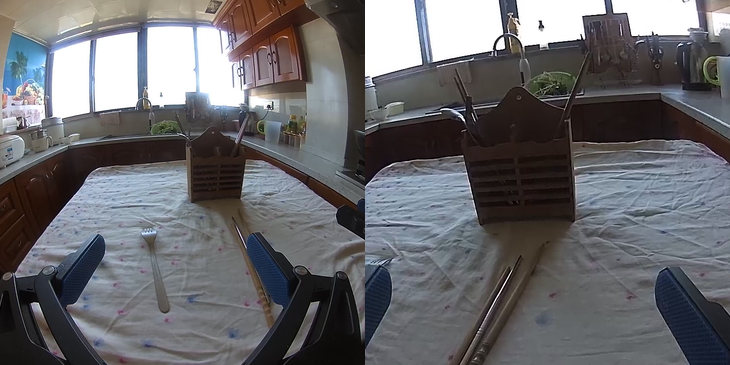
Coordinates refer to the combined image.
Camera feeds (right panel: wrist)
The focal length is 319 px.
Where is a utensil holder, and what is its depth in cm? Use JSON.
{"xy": [520, 177], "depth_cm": 42.6}
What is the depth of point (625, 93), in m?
1.332
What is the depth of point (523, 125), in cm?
45.9
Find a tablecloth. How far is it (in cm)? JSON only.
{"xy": [669, 208], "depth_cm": 41.4}
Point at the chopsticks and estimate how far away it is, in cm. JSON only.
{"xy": [474, 342], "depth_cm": 24.0}
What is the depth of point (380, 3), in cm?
206.8
